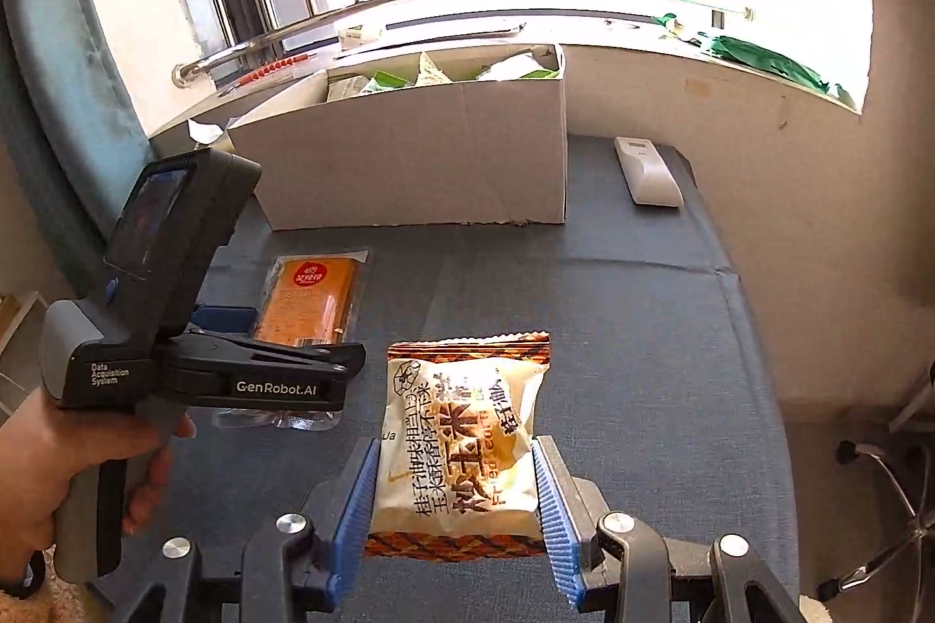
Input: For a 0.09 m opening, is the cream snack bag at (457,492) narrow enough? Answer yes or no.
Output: Yes.
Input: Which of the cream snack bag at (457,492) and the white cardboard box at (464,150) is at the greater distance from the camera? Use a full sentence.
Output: Comparing the white cardboard box at (464,150) and the cream snack bag at (457,492), the more distant object is the white cardboard box.
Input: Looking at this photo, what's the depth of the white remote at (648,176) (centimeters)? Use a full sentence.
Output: The z-distance from the camera to the white remote at (648,176) is 29.1 cm.
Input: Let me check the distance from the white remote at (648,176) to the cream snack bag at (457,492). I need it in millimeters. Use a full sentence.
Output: distance from the white remote at (648,176) to the cream snack bag at (457,492) is roughly 309 mm
